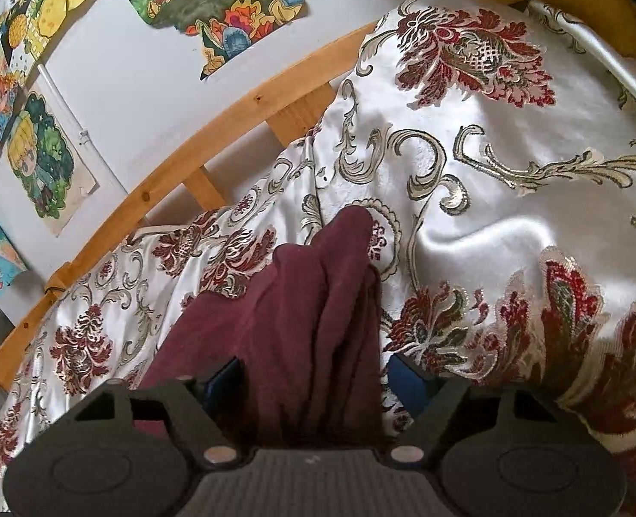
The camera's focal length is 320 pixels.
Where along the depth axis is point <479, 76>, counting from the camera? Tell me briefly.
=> Depth: 19.6 cm.
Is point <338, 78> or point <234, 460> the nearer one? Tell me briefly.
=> Closer: point <234, 460>
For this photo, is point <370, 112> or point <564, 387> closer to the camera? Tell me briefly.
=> Point <564, 387> is closer to the camera.
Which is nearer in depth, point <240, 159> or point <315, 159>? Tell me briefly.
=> Point <315, 159> is in front.
